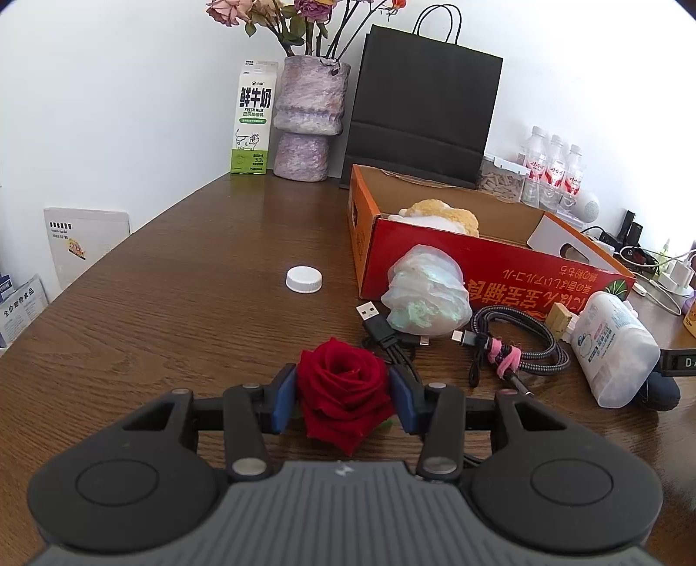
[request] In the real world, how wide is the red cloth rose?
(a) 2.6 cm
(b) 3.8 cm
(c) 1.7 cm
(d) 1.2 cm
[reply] b
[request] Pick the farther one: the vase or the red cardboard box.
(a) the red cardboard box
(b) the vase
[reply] b
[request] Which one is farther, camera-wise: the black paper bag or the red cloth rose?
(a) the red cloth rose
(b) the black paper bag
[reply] b
